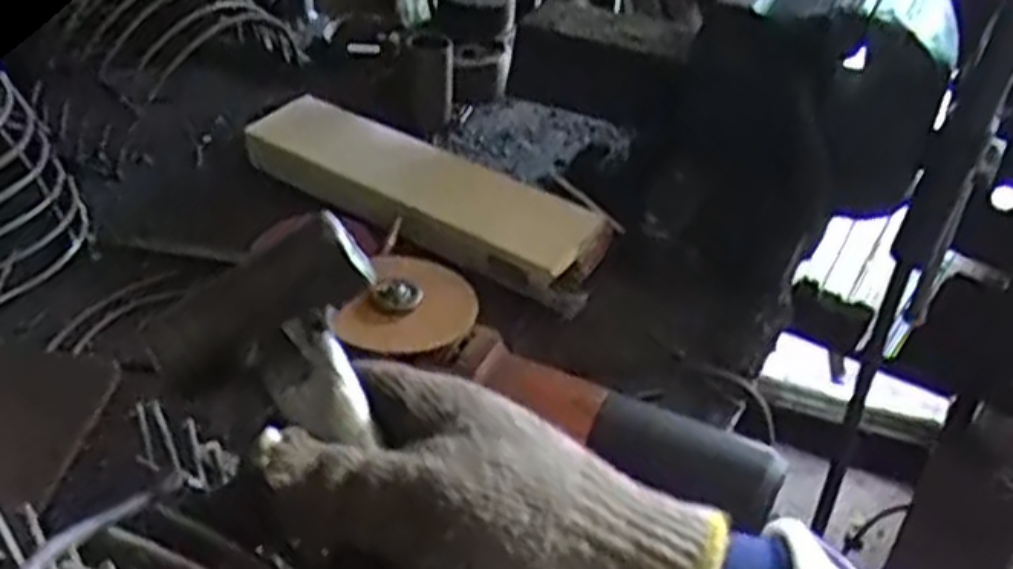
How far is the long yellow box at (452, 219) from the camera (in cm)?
78.3
